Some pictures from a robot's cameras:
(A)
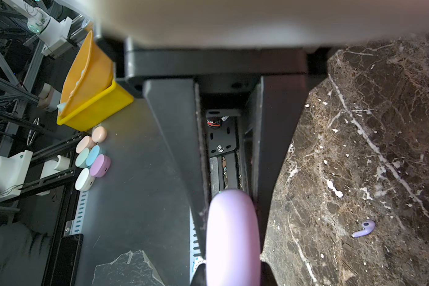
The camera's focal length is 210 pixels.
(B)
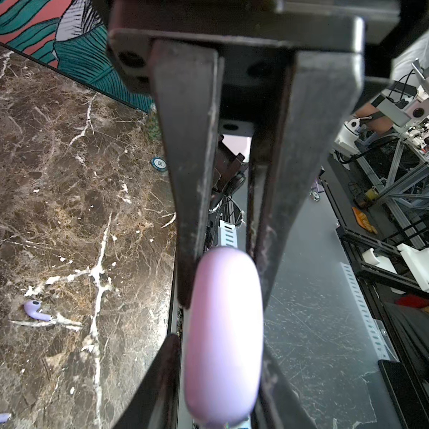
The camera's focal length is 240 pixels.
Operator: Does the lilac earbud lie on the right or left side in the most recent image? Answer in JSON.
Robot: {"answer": "left"}
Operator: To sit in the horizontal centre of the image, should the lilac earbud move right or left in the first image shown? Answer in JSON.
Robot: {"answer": "left"}
